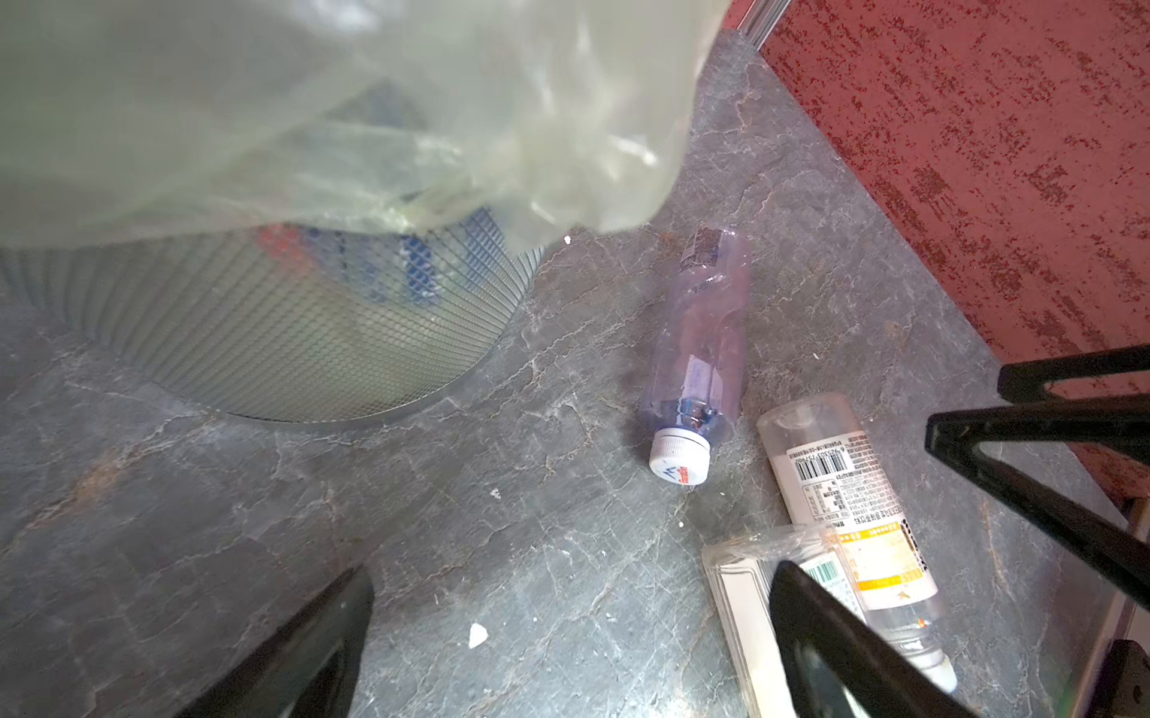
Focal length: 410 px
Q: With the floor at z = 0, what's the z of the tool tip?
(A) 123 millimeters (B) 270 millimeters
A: (A) 123 millimeters
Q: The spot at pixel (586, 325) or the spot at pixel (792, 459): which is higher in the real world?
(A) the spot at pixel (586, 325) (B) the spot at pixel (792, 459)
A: (B) the spot at pixel (792, 459)
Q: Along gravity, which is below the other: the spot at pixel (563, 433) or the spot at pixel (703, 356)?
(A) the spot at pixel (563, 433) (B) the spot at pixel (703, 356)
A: (A) the spot at pixel (563, 433)
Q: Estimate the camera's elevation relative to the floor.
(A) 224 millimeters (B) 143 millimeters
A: (A) 224 millimeters
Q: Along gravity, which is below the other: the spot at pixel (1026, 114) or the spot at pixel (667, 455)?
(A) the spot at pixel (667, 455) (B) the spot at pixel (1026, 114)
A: (A) the spot at pixel (667, 455)
